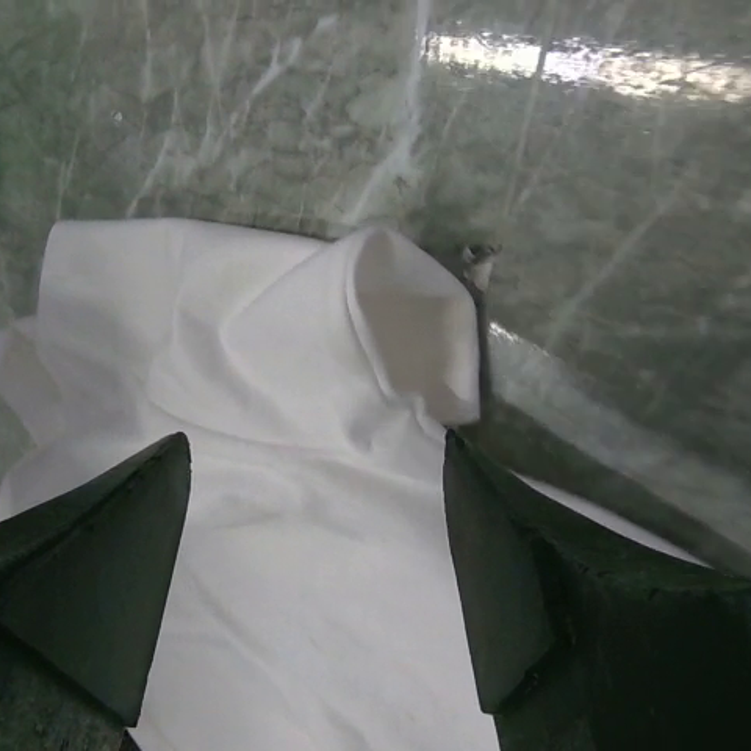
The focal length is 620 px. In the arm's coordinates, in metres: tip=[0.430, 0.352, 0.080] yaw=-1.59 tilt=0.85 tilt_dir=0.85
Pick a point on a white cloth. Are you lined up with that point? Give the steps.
White cloth: at (309, 360)
Where the gripper would land if lowered vertically: (417, 396)
Gap right in the picture ≈ -0.035 m
Gap up in the picture ≈ 0.005 m
Picture right, in the arm's axes = (cos(yaw), sin(yaw)) = (cos(-1.59), sin(-1.59)) = (-0.019, -1.000)
Picture up, in the arm's axes = (-sin(yaw), cos(yaw)) = (1.000, -0.019)
Move = gap right × picture right + gap up × picture up = -0.035 × (-0.019, -1.000) + 0.005 × (1.000, -0.019) = (0.006, 0.035) m
Goal = tip + move = (0.430, 0.352) + (0.006, 0.035) = (0.436, 0.387) m
Length of the move = √(0.006² + 0.035²) = 0.036 m
Lined up (within 0.02 m)? 0.036 ≥ 0.02, so no
